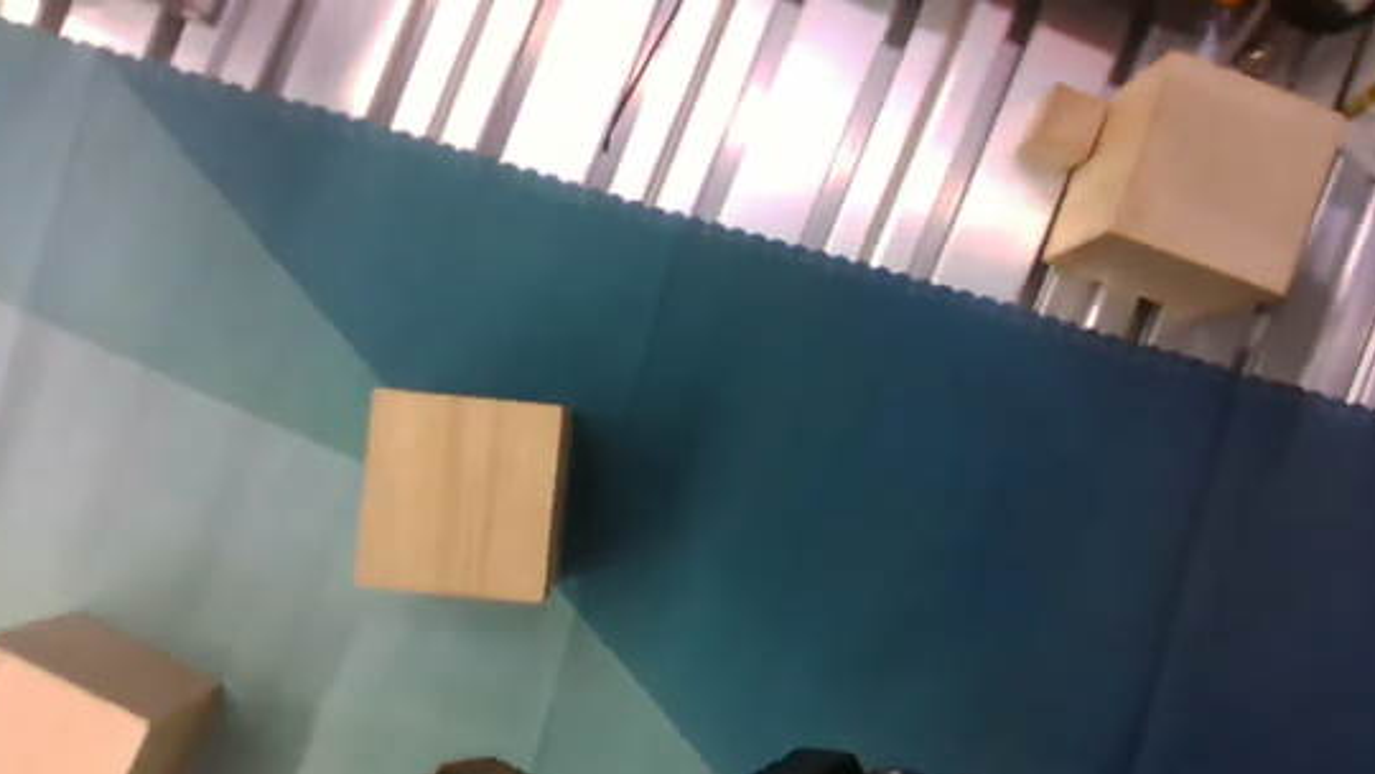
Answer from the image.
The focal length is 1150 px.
Looking through the camera, the small tan cube located at (1195, 189) is about 347 mm away.
The estimated width of the small tan cube located at (1195, 189) is 68 mm.
The block located at (62, 739) sits 343 mm from the camera.
